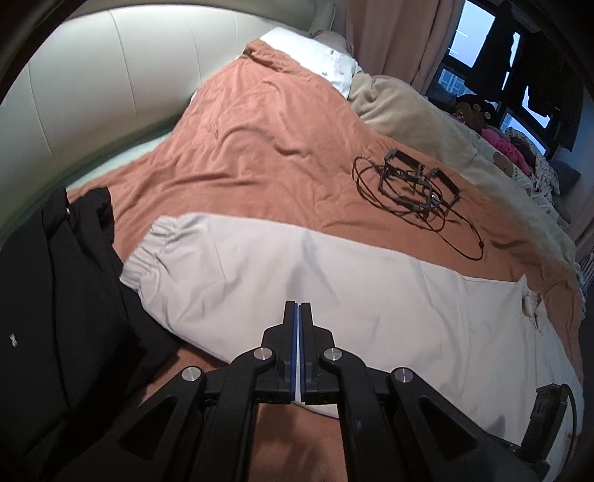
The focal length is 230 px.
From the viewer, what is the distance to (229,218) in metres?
0.31

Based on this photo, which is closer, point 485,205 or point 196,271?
point 196,271

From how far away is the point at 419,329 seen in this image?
0.27m

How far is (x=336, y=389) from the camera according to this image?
0.208 feet

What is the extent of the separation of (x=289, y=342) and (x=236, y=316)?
12.7 cm

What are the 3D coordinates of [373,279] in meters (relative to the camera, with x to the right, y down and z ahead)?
(0.110, 0.038, 0.307)

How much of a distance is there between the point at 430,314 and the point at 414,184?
0.36 metres

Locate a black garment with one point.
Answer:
(55,296)

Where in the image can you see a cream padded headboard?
(92, 92)

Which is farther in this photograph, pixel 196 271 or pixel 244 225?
pixel 244 225

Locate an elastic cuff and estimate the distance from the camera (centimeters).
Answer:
[148, 252], 23.1 centimeters

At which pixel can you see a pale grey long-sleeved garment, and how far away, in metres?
[389,296], 0.293 metres

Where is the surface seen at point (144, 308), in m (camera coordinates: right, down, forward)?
(-0.149, 0.056, 0.186)

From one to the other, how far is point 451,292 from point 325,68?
2.515 feet

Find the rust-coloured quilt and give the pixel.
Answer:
[260, 148]

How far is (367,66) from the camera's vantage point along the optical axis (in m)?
0.95

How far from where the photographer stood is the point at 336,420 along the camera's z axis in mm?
176

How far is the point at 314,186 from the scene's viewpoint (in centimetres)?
41.3

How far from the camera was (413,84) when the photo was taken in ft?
2.89

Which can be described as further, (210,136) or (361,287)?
(210,136)

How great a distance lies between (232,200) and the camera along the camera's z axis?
0.35 m

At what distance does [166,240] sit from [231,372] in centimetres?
23.4
